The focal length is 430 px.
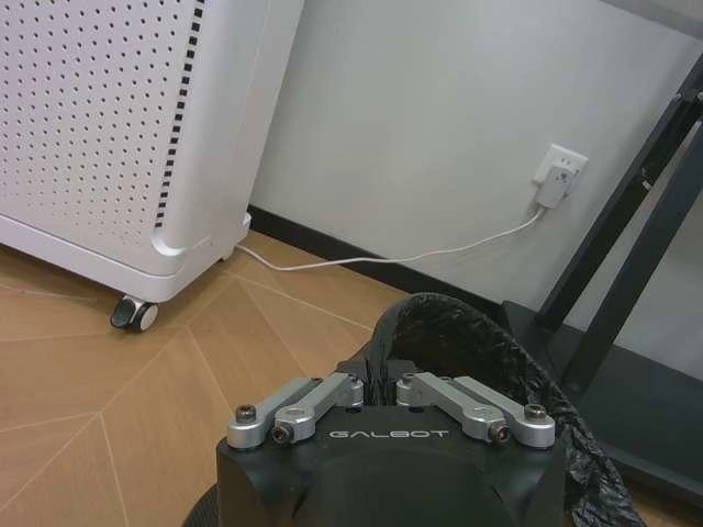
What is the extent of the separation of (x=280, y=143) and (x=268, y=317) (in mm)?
428

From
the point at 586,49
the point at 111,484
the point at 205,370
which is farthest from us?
the point at 586,49

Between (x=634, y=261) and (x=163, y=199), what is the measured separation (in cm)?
70.1

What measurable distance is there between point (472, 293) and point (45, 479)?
0.87m

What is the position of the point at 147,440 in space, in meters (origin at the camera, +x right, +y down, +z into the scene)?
(-0.229, 0.188, 0.476)

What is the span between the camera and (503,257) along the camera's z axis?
1.00 meters

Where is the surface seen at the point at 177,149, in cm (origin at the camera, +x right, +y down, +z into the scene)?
(-21.0, -14.4, 51.3)

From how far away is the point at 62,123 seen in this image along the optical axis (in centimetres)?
50.9

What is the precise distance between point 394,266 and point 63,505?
0.78 m

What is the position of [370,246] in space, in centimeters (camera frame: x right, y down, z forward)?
(4.0, -5.8, 104.1)

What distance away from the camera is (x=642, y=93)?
2.744 ft

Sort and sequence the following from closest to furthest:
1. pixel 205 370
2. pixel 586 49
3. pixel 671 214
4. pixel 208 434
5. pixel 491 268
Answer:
pixel 208 434 → pixel 205 370 → pixel 671 214 → pixel 586 49 → pixel 491 268

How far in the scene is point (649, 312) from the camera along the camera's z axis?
100.2cm

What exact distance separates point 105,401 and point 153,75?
1.230ft

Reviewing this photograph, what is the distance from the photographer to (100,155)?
51.7cm

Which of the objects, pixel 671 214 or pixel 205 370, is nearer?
pixel 205 370

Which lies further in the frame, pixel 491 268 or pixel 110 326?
pixel 491 268

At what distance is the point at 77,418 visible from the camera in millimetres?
468

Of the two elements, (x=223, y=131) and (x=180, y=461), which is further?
(x=223, y=131)

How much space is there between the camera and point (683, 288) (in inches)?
38.17

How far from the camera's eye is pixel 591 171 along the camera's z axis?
0.90m

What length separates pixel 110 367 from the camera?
0.55m

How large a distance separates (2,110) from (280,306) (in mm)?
486
